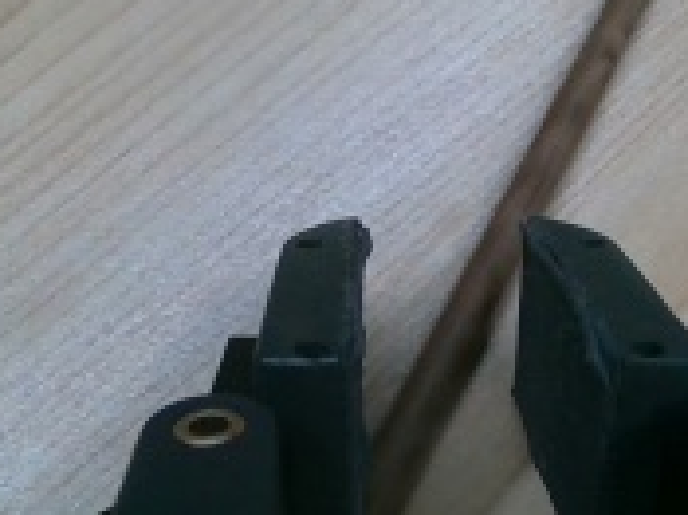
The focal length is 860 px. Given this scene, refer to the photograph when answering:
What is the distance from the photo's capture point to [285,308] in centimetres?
8.0

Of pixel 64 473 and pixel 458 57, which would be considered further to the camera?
pixel 458 57

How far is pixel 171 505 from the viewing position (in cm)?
6.1

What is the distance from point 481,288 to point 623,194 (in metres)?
0.025

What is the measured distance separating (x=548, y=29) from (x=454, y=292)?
0.045 meters

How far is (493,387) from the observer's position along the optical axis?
0.110 m

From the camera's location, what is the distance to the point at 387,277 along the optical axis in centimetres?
11.6

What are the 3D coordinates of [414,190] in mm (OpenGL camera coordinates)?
(10, 9, -120)

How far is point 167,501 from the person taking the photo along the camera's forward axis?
62mm

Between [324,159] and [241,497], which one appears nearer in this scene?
[241,497]

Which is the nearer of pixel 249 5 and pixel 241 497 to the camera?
pixel 241 497

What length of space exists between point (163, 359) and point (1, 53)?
0.056 meters

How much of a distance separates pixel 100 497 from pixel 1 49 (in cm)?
7.0

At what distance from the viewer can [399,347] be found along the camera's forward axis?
112 mm

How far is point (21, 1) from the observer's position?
0.134 meters

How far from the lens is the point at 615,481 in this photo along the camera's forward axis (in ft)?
0.243

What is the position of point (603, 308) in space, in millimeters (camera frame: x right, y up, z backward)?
(24, -5, -77)

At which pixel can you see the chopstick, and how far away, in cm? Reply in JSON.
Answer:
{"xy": [623, 9], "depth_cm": 13.0}
